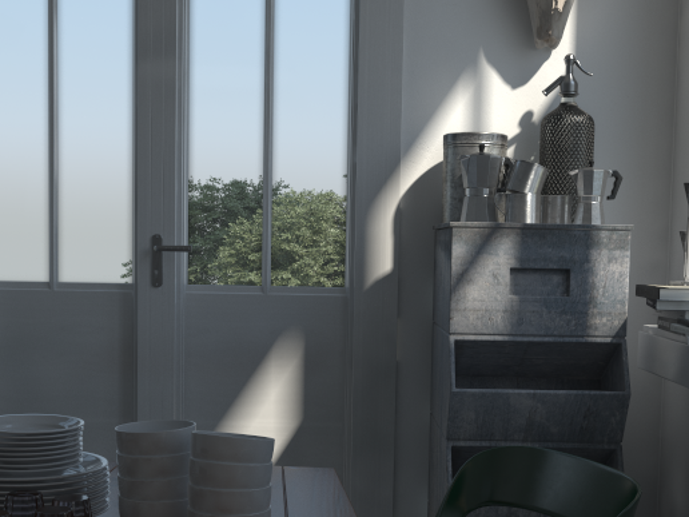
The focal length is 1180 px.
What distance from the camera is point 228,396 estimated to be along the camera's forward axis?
158 inches

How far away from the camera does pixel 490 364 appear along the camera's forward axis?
3.47 meters

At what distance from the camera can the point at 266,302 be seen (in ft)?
13.2

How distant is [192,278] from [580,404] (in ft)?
4.71

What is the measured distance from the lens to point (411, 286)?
3965mm

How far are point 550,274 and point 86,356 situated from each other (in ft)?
5.34

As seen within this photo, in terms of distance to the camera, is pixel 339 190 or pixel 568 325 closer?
pixel 568 325

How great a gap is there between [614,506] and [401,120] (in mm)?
1853

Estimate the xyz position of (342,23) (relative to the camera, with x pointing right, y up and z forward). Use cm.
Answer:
(-1, 78, 402)

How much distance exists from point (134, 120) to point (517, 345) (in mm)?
1528

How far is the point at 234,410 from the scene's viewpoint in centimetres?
401

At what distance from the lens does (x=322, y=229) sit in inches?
158

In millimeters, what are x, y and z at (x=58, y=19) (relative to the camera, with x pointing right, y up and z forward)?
(-953, 791, 4012)

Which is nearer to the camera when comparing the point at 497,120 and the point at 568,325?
the point at 568,325

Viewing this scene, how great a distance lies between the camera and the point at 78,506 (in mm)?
8920

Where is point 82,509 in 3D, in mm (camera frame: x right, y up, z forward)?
(-1962, -1874, 8721)

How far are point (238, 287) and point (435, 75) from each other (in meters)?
0.96

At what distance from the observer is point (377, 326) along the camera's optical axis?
395 cm

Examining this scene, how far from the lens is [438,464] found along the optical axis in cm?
354

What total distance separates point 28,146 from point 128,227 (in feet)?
1.41

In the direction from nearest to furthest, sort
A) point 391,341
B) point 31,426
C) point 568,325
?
point 31,426, point 568,325, point 391,341

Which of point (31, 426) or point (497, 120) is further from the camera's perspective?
point (497, 120)

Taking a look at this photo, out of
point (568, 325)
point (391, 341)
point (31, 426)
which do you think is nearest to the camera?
point (31, 426)
